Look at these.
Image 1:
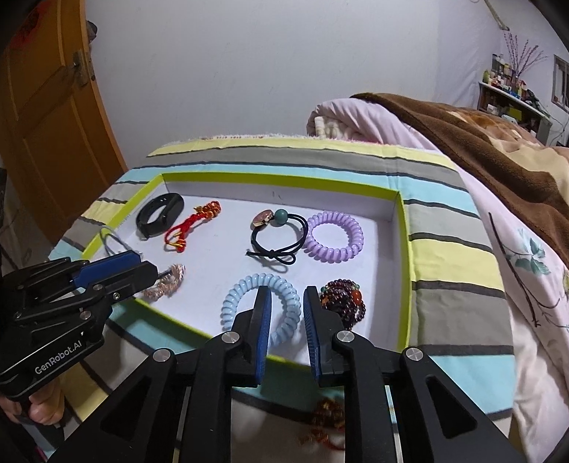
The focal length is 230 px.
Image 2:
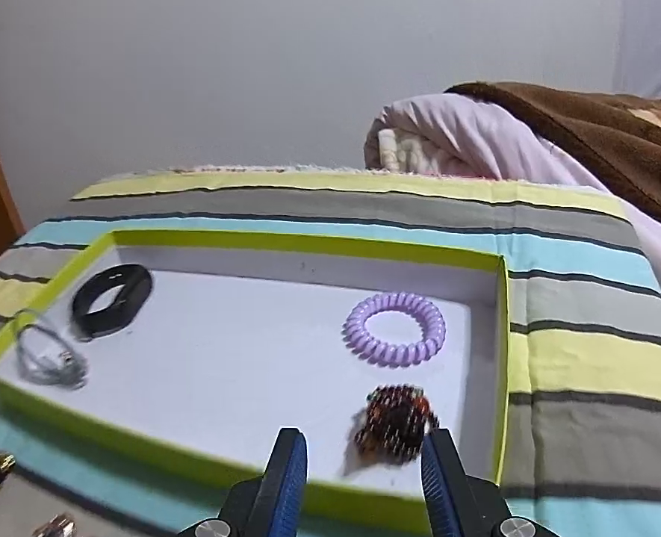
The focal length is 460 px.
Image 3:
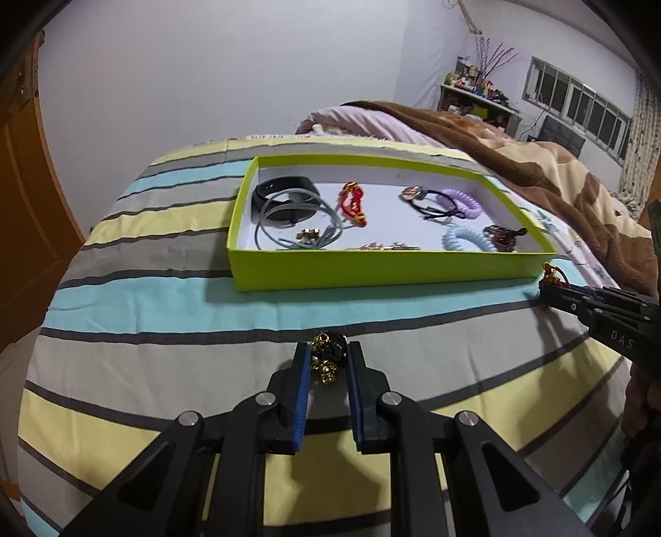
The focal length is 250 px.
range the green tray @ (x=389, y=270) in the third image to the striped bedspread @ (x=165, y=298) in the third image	14.7 cm
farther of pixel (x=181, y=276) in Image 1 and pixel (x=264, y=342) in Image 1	Pixel (x=181, y=276) in Image 1
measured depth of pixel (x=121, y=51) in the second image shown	108.7 cm
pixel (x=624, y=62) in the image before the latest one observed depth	141.7 cm
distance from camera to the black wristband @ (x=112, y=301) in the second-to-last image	26.7 cm
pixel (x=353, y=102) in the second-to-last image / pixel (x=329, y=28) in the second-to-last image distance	24.6 cm
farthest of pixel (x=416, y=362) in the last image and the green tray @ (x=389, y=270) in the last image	The green tray @ (x=389, y=270) in the last image
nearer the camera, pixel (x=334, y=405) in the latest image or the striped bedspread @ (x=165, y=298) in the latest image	Pixel (x=334, y=405) in the latest image
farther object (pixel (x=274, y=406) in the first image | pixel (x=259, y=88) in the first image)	Pixel (x=259, y=88) in the first image
